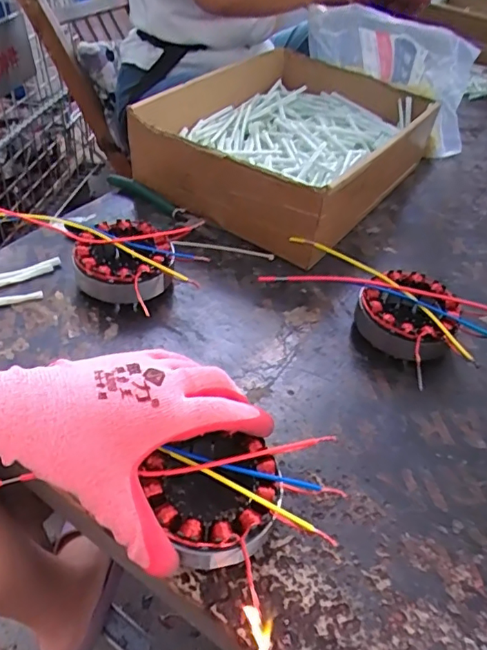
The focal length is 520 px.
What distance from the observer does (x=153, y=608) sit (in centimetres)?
81.0

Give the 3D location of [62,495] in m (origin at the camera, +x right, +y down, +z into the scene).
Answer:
(-0.120, 0.113, 0.346)

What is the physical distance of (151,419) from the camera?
0.278 metres

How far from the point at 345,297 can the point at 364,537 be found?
232 millimetres

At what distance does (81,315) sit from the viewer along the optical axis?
44.8 cm

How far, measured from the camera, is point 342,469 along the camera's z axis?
367mm

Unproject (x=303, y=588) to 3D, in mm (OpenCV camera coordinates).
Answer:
(35, 155, 307)

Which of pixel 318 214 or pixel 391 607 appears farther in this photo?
pixel 318 214

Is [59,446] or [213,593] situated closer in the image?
[59,446]

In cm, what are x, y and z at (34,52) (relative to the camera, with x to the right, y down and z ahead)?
(-44.8, -58.3, 111.6)

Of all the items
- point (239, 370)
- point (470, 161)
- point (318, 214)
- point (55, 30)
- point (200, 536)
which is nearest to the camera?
point (200, 536)

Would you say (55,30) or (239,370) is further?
(55,30)

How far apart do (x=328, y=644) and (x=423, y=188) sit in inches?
22.12

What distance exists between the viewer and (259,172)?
485 millimetres

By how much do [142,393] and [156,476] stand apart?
58 mm

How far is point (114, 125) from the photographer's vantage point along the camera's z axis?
3.502 ft

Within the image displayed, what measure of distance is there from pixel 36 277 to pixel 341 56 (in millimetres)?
532

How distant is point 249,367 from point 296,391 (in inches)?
1.67

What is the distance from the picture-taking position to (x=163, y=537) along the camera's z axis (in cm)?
28.4

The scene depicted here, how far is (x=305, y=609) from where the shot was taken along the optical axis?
0.981 ft

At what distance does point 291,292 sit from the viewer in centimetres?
49.4

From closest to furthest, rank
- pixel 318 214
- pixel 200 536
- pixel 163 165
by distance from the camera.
pixel 200 536, pixel 318 214, pixel 163 165

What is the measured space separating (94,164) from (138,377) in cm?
133.4
